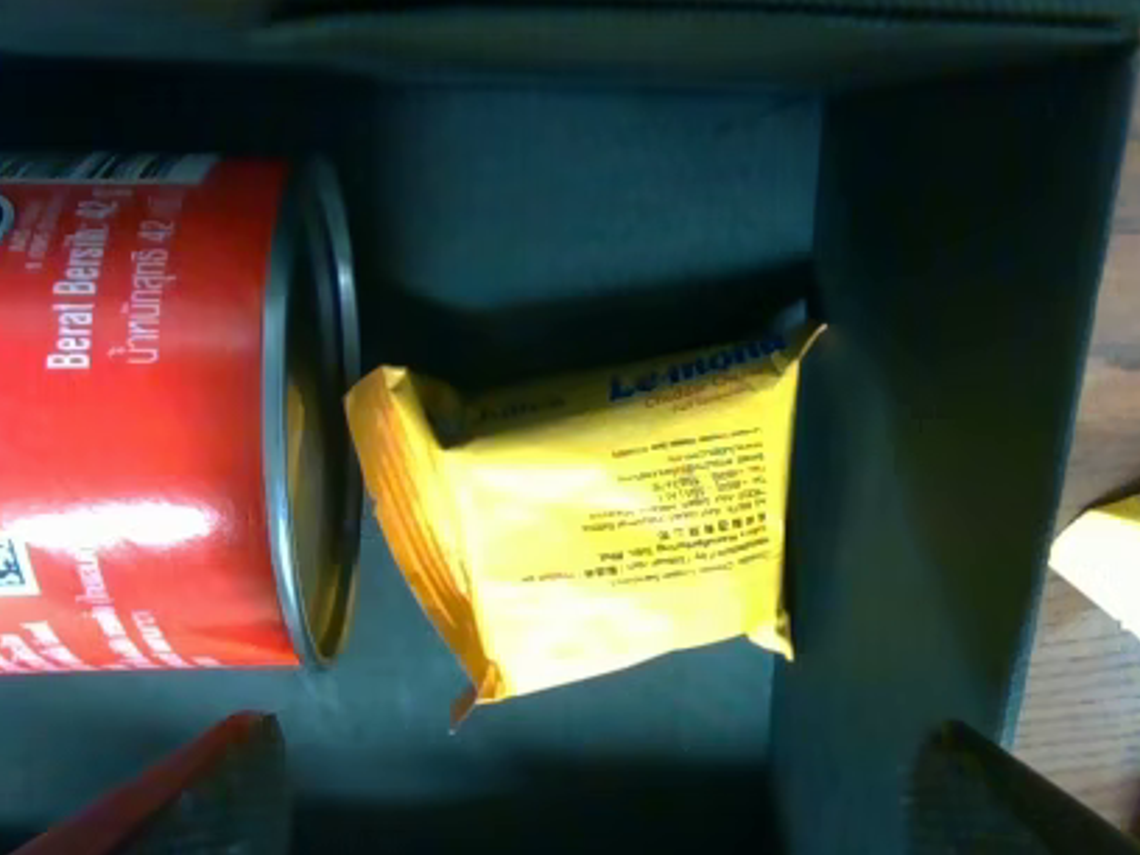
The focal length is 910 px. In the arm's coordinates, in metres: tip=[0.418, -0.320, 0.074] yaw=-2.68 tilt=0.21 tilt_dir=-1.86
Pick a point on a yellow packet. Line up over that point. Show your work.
Yellow packet: at (579, 495)
Where the gripper would land: (537, 563)
Offset right in the picture ≈ 0.007 m
Offset up in the picture ≈ 0.011 m
Picture right, in the arm's axes = (cos(yaw), sin(yaw)) = (cos(-2.68), sin(-2.68)) = (-0.895, -0.445)
Picture up, in the arm's axes = (-sin(yaw), cos(yaw)) = (0.445, -0.895)
Move = offset right · picture right + offset up · picture up = 0.007 · (-0.895, -0.445) + 0.011 · (0.445, -0.895) = (-0.001, -0.013) m
Goal = tip + move = (0.418, -0.320) + (-0.001, -0.013) = (0.417, -0.333) m
Length of the move = √((-0.001)² + (-0.013)²) = 0.013 m
Already lined up (within 0.02 m)? 0.013 < 0.02, so yes
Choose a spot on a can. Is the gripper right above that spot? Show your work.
Can: at (29, 473)
Where the gripper would land: (537, 563)
Offset right in the picture ≈ -0.054 m
Offset up in the picture ≈ 0.030 m
Picture right, in the arm's axes = (cos(yaw), sin(yaw)) = (cos(-2.68), sin(-2.68)) = (-0.895, -0.445)
Picture up, in the arm's axes = (-sin(yaw), cos(yaw)) = (0.445, -0.895)
Move = offset right · picture right + offset up · picture up = -0.054 · (-0.895, -0.445) + 0.030 · (0.445, -0.895) = (0.062, -0.003) m
Goal = tip + move = (0.418, -0.320) + (0.062, -0.003) = (0.480, -0.323) m
Length of the move = √(0.062² + (-0.003)²) = 0.062 m
Lined up (within 0.02 m)? 0.062 ≥ 0.02, so no
